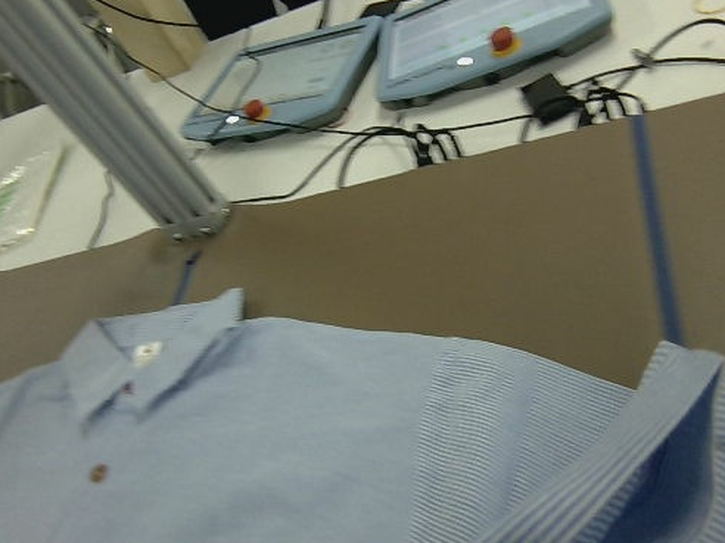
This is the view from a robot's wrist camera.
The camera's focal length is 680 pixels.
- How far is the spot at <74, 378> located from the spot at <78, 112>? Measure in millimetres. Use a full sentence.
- The 3D distance between the spot at <74, 378> and the spot at <78, 112> comes to 223 mm.
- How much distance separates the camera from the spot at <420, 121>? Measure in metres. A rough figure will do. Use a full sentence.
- The distance between the lens and the spot at <420, 121> is 0.82 m.
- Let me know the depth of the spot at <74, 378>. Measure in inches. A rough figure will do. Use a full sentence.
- From the lens, the spot at <74, 378> is about 23 in away.
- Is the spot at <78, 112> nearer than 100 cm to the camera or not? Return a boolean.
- true
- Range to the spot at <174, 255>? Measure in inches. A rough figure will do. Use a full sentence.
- In this image, the depth of the spot at <174, 255> is roughly 26 in.
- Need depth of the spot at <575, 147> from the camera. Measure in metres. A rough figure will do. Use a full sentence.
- The camera sees the spot at <575, 147> at a depth of 0.51 m.
